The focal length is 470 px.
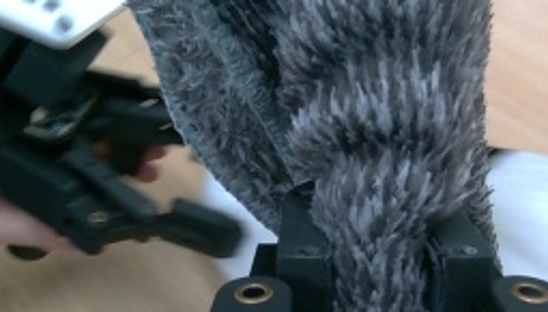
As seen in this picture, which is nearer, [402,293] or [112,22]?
[402,293]

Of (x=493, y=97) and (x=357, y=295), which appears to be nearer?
(x=357, y=295)

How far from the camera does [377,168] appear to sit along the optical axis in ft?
0.258

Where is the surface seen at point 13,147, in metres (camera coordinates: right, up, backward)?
(-0.106, 0.003, -0.206)

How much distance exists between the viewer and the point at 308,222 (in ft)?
0.278

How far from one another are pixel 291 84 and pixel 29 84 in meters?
0.158

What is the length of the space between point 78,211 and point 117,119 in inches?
2.74

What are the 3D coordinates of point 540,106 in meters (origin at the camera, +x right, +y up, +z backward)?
(0.190, 0.036, -0.317)

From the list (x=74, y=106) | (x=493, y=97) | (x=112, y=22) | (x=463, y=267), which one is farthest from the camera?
(x=112, y=22)

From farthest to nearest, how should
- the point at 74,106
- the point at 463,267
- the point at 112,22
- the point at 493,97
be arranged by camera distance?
the point at 112,22 > the point at 493,97 > the point at 74,106 > the point at 463,267

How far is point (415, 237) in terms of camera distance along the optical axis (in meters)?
0.077

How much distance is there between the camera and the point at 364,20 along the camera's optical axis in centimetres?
7.8

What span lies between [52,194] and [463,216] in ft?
0.552

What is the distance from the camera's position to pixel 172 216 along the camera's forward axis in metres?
0.210

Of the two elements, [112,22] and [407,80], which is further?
[112,22]

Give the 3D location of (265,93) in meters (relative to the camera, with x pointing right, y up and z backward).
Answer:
(-0.001, 0.012, -0.092)

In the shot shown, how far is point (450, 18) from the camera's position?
0.251 feet

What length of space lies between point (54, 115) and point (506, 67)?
30.7cm

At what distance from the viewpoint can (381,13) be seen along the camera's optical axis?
77 millimetres

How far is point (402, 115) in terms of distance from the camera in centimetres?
7.7

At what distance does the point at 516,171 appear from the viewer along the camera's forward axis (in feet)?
0.955

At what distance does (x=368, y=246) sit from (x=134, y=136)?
205mm

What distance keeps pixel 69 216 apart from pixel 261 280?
148 mm
